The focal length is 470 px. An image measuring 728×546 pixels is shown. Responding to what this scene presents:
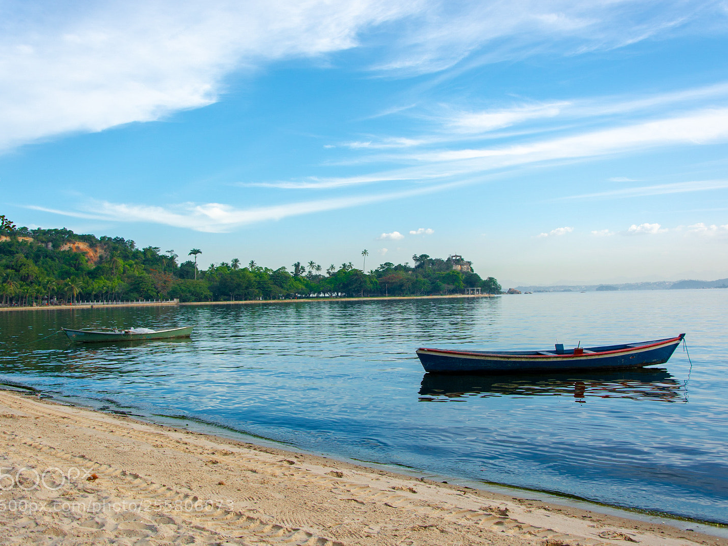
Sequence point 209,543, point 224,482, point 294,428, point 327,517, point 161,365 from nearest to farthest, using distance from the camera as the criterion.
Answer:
point 209,543
point 327,517
point 224,482
point 294,428
point 161,365

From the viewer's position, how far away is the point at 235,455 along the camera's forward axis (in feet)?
33.9

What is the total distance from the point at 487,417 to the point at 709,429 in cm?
630

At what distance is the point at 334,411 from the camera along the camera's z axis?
16557 mm

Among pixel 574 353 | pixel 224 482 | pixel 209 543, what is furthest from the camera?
pixel 574 353

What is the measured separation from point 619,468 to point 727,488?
6.44ft

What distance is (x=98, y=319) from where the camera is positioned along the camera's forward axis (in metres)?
77.3

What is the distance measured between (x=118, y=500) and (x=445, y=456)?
737 centimetres

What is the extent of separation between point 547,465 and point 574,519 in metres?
3.48

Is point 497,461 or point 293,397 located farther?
point 293,397

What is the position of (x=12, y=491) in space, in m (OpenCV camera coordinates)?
(-4.92, 3.07, 6.69)

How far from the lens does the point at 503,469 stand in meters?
10.5

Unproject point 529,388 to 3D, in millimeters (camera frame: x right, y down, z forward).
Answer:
(7102, 4965, 19947)

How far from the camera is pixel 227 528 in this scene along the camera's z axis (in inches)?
230

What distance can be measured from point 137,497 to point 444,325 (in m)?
48.6

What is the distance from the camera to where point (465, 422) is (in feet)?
48.0

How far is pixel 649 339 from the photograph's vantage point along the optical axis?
1453 inches

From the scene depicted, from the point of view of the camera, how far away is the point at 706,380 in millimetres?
20769

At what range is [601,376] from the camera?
22.6m

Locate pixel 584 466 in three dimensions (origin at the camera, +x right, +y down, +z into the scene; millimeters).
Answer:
(5064, 4450, 10629)

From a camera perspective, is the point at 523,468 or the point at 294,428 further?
the point at 294,428

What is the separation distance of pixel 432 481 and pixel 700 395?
47.8 feet

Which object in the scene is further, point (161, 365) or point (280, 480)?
point (161, 365)
